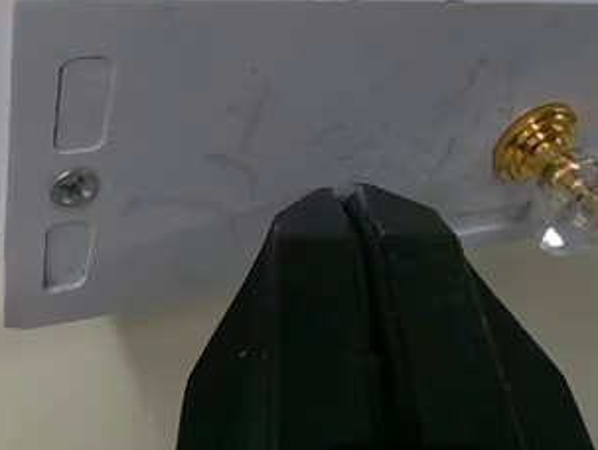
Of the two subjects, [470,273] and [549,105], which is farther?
[549,105]

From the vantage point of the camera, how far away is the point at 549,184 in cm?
11.3

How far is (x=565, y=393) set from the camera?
0.218 feet

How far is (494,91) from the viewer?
10.3 cm

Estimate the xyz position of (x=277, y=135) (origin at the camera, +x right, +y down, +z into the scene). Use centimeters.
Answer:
(-0.3, -1.1, 9.3)

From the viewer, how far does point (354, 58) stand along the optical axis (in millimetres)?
88

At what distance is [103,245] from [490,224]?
0.065m

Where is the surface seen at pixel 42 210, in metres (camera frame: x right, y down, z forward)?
(-0.029, -0.002, 0.088)

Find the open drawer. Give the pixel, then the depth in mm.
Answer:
(433, 107), 100 mm

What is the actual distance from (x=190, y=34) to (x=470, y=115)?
4.4 cm

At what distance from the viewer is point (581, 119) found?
116 millimetres

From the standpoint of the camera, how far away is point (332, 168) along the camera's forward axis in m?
0.102

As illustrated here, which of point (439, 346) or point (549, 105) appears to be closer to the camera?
point (439, 346)

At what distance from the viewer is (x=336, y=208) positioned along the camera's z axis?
0.304 ft

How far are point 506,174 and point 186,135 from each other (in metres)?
0.052

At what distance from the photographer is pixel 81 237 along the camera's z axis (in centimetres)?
9.3

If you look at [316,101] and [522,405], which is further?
[316,101]

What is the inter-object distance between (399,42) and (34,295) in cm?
5.4
